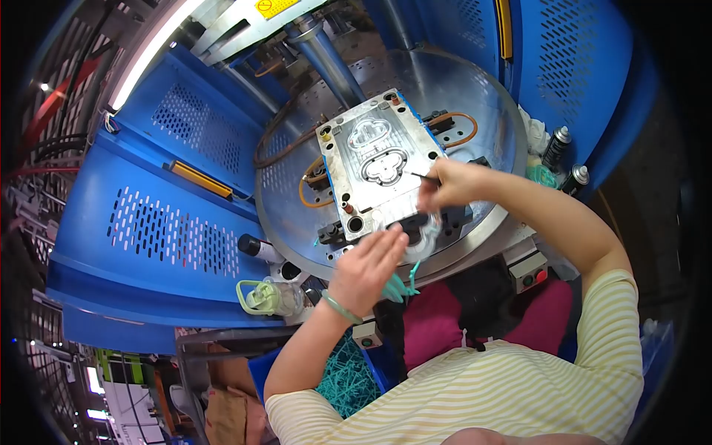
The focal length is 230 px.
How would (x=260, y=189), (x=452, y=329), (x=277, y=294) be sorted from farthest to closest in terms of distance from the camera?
(x=260, y=189), (x=277, y=294), (x=452, y=329)

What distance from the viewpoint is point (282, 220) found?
778mm

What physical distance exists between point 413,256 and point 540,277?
512mm

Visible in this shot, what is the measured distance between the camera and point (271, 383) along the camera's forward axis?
312mm

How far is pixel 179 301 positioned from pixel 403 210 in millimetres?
650

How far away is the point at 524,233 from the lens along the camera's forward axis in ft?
1.695

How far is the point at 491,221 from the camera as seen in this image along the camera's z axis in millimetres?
485

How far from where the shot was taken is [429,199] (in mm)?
316

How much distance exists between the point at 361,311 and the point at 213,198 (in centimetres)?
72.1

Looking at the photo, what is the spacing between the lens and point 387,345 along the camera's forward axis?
1064 millimetres

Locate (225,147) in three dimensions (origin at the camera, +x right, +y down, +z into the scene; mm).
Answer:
(-567, -386, 911)

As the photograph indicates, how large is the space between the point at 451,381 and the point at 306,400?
0.717 feet

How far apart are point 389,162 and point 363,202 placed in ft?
0.338

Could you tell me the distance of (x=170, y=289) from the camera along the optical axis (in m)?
0.490

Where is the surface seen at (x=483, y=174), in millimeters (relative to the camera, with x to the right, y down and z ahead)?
(174, -71, 246)

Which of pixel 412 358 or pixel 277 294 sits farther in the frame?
pixel 277 294

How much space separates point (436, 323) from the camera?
57.0 cm

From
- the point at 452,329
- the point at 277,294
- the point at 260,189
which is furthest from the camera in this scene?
the point at 260,189

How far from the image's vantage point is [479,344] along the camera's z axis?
0.389m

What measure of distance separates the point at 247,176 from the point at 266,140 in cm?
20.3

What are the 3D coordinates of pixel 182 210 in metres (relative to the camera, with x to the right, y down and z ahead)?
(-0.543, -0.065, 0.607)
